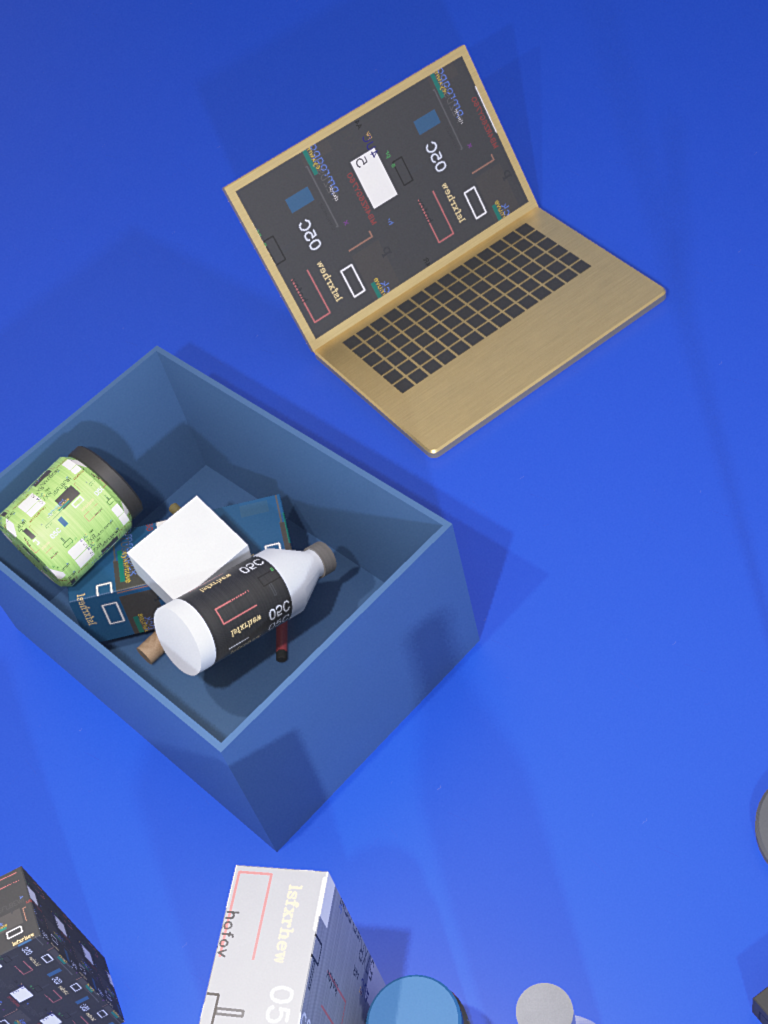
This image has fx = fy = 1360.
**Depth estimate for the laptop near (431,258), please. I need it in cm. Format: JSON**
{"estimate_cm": 152.6}

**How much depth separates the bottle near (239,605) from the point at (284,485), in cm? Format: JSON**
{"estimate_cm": 18.0}

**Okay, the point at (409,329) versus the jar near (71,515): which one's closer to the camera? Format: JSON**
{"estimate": "jar near (71,515)"}

